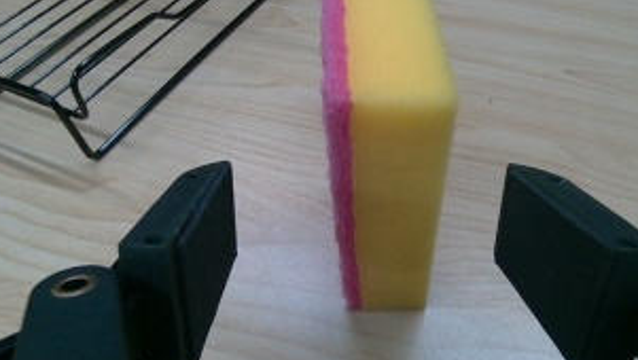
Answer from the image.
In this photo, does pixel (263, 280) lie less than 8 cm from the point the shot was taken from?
No
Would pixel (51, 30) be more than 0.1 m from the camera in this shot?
Yes
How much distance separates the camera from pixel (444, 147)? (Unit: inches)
4 in
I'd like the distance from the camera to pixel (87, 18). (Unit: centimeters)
35 cm
